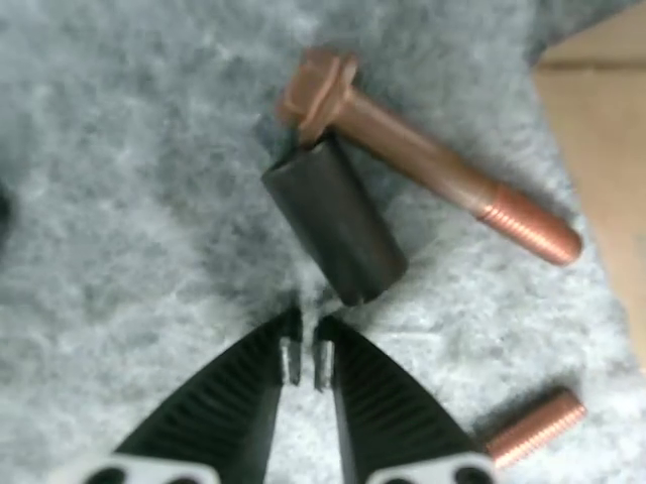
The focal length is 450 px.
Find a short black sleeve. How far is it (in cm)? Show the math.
Pixel: (335, 217)
Edge pixels: (291, 149), (383, 292)
Apparent size = sqrt((383 - 291)^2 + (292 - 149)^2) = 170 px
Physical size ≈ 3.5 cm
Distance = focal length * physical size / apparent size = 450 * 3.5 / 170 = 9.3 cm
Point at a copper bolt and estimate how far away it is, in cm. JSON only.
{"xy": [404, 152], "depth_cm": 8.4}
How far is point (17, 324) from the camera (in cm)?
10.5
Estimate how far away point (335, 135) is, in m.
0.086
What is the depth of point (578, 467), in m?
0.122
